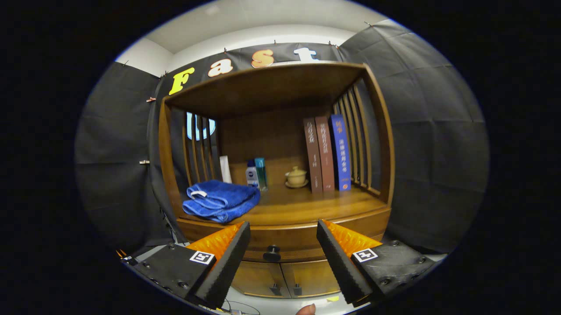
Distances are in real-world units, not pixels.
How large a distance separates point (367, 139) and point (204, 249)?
16.19 inches

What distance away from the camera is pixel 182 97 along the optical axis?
0.28 metres

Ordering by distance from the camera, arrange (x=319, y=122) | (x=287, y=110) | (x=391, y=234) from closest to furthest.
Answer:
(x=319, y=122)
(x=287, y=110)
(x=391, y=234)

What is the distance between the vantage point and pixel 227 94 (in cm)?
34.3

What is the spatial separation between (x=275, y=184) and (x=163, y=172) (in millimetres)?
442

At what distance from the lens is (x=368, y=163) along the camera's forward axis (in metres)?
0.34

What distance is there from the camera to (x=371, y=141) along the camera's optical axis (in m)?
0.84

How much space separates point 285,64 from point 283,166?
445 mm

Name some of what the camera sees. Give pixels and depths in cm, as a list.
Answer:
- wooden countertop [307, 203]: 36.1 cm
- drawer [285, 245]: 25.8 cm
- saucer [298, 186]: 51.4 cm
- folded blue towel [220, 201]: 31.1 cm
- cabinet [381, 175]: 27.3 cm

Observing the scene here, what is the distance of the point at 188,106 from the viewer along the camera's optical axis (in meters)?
0.34

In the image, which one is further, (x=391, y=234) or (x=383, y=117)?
(x=391, y=234)

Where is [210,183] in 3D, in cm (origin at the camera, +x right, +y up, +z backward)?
(-22.7, -7.3, -39.8)

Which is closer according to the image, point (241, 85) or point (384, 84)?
point (241, 85)

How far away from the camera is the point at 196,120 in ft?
1.50

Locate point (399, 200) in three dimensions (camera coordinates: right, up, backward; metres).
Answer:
(0.732, -0.270, -0.654)

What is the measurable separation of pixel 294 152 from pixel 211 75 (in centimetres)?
111.6

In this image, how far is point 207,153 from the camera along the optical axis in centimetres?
51.1

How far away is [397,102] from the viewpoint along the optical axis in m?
0.58
